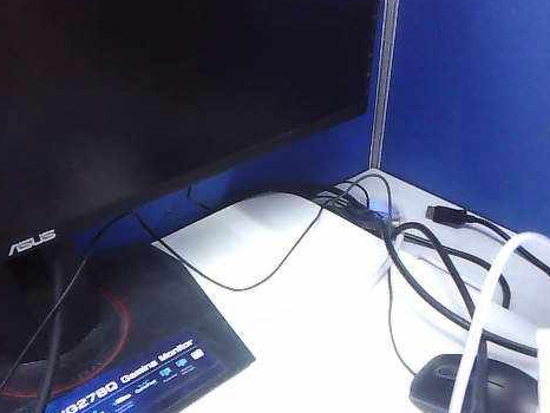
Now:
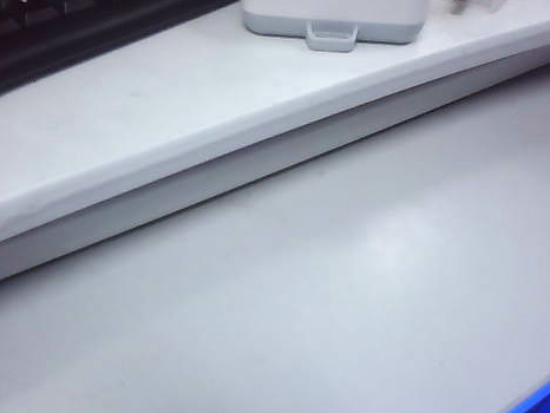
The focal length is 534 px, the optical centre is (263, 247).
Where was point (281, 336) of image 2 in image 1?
out of view
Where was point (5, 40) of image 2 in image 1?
out of view
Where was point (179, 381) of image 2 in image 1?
out of view
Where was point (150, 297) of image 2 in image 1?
out of view
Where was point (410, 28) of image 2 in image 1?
out of view
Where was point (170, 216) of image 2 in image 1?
out of view
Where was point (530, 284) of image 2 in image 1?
out of view
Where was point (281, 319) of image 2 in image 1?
out of view
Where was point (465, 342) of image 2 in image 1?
out of view
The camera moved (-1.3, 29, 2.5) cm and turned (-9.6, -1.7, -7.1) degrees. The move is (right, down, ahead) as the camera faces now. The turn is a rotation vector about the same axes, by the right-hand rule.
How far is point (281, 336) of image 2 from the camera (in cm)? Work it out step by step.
Match in image 1: out of view, so can't triangulate
Depth by eye ≈ 20.9 cm
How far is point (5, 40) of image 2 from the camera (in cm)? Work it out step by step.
Match in image 1: out of view, so can't triangulate
Depth by eye ≈ 22.1 cm
